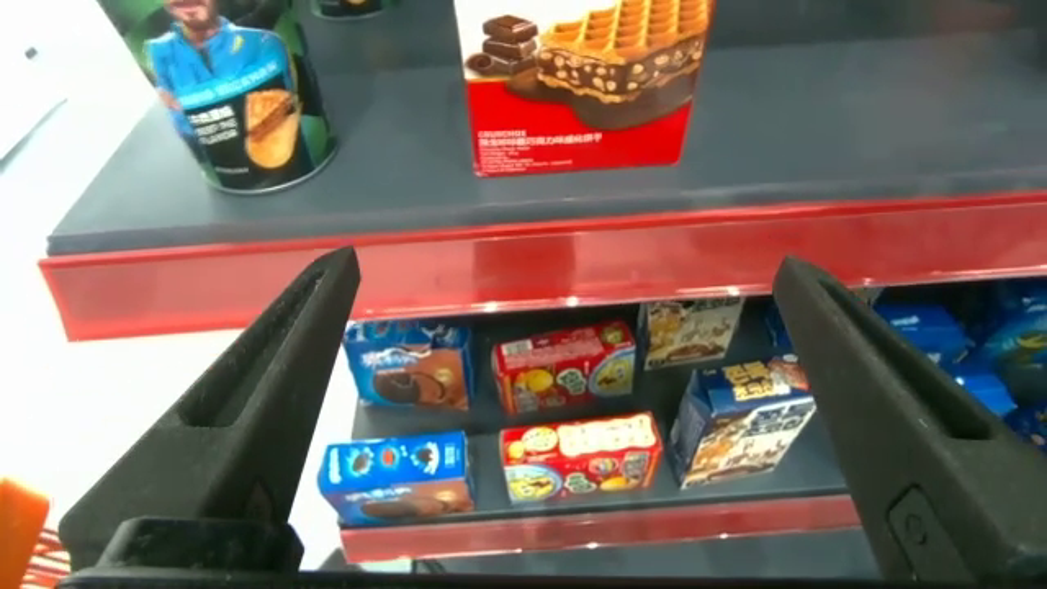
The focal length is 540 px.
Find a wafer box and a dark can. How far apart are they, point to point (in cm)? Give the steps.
Wafer box: at (583, 82), depth ≈ 21.1 cm
Dark can: at (238, 98), depth ≈ 21.5 cm
Difference in the image plane ≈ 13.9 cm
Depth difference = 21.5 - 21.1 = 0.4 cm
Distance = √(difference in the image plane² + depth difference²) = √(13.9² + 0.4²) = 13.9 cm
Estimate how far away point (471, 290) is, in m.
0.239
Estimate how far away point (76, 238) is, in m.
0.224
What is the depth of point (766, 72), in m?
0.300
